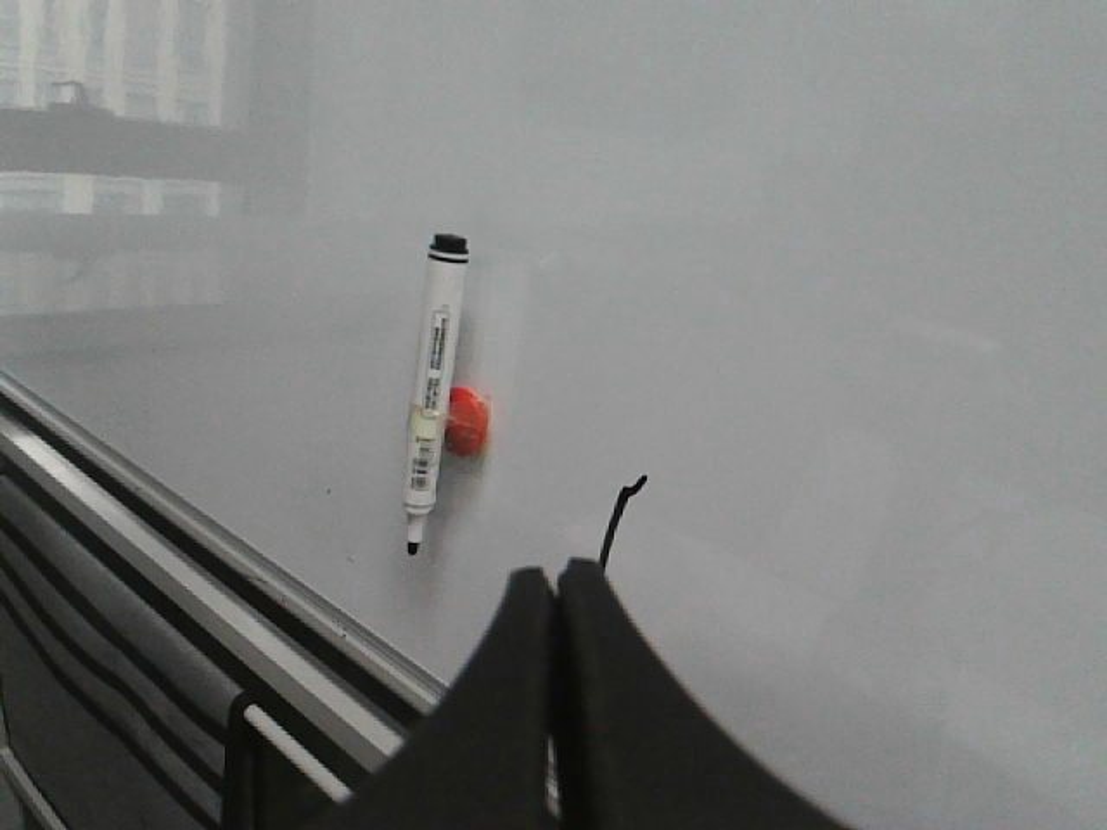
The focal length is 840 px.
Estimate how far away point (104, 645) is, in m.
0.626
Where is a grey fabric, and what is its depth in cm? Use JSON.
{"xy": [116, 704], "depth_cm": 62.5}
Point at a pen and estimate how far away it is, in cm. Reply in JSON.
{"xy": [447, 258], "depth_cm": 31.8}
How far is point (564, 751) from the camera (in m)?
0.093
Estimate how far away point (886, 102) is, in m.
0.235
